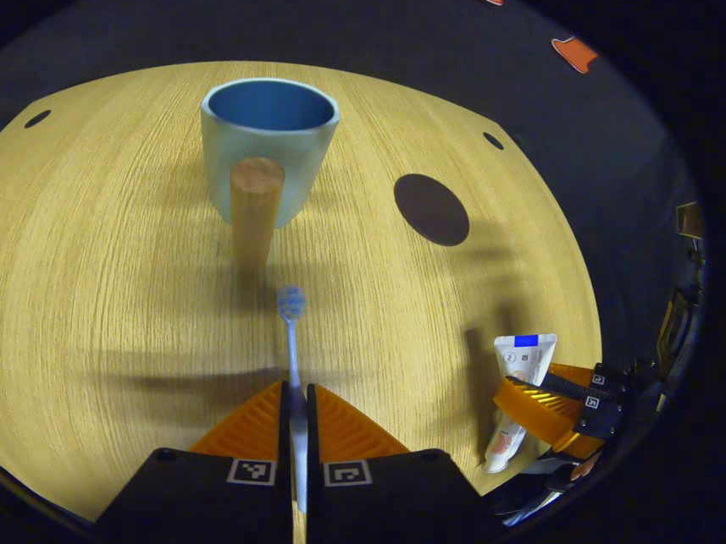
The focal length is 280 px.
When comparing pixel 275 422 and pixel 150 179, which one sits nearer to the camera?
pixel 275 422

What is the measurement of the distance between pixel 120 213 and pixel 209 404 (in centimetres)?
16.7

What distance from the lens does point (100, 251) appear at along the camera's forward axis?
11.8 centimetres

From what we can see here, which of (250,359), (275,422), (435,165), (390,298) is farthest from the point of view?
(435,165)

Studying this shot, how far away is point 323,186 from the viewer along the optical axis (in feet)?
0.700

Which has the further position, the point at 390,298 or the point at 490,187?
the point at 490,187

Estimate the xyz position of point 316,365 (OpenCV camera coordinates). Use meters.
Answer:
(-0.026, 0.065, 0.155)

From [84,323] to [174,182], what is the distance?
0.457 feet

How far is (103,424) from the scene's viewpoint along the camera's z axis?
0.264ft

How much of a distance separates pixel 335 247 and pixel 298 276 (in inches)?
1.48

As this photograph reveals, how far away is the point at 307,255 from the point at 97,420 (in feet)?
0.646

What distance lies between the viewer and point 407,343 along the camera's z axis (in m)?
0.183

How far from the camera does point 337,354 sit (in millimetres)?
163

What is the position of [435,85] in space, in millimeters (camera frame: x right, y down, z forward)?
(173, -404, 396)

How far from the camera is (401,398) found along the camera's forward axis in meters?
0.166

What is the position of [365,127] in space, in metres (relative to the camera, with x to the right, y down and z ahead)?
(0.013, -0.193, 0.280)

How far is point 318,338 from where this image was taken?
163 mm

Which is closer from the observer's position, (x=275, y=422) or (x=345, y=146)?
(x=275, y=422)

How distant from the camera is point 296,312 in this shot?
0.526 ft

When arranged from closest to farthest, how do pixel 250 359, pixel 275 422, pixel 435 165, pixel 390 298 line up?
pixel 275 422
pixel 250 359
pixel 390 298
pixel 435 165

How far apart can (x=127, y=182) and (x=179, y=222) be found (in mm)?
73

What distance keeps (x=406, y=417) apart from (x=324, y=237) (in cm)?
15.8

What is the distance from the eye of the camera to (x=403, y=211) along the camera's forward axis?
236 millimetres
